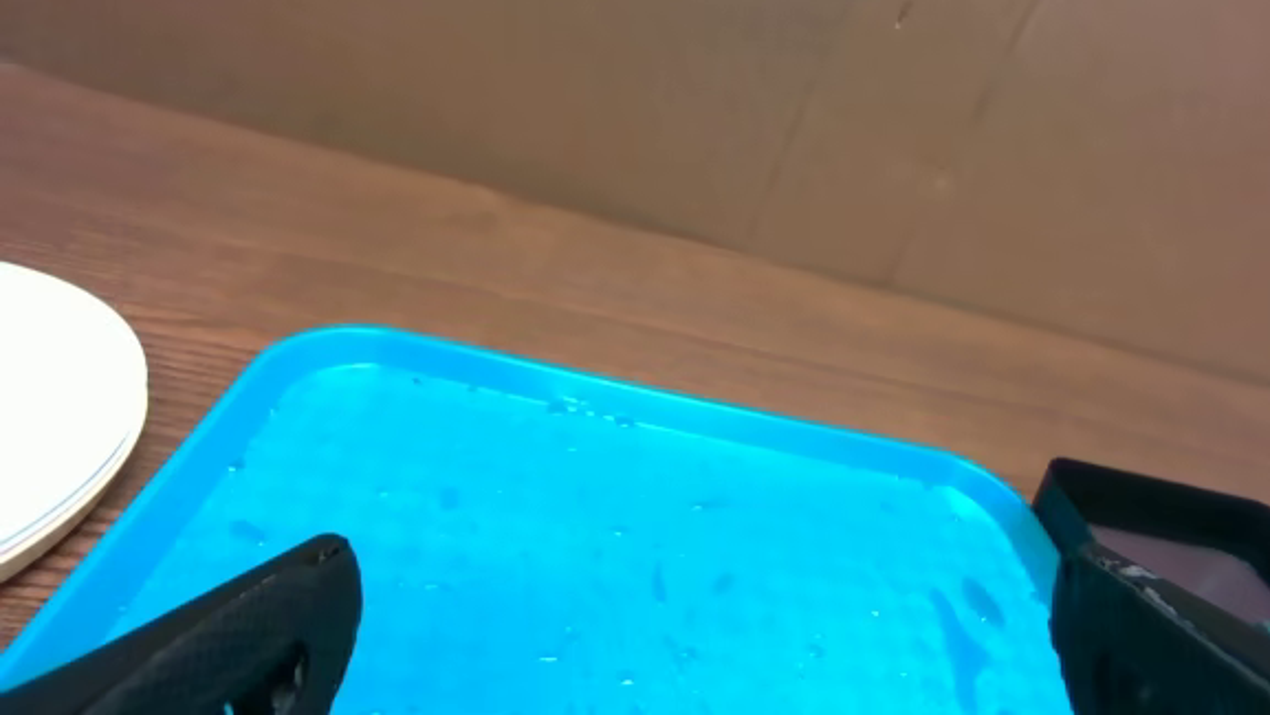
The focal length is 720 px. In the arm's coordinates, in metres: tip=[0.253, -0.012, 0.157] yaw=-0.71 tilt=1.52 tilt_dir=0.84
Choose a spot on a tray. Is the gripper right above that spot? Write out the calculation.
Tray: at (648, 551)
Going straight down, the gripper lands: below the image
Error right in the image ≈ 0.028 m
Error up in the image ≈ 0.155 m
Image right, in the arm's axes = (cos(yaw), sin(yaw)) = (cos(-0.71), sin(-0.71)) = (0.758, -0.652)
Image up, in the arm's axes = (-sin(yaw), cos(yaw)) = (0.652, 0.758)
Move = error right × image right + error up × image up = 0.028 × (0.758, -0.652) + 0.155 × (0.652, 0.758) = (0.122, 0.099) m
Goal = tip + move = (0.253, -0.012) + (0.122, 0.099) = (0.375, 0.087) m
Length of the move = √(0.122² + 0.099²) = 0.157 m
Lined up (within 0.02 m)? 0.157 ≥ 0.02, so no
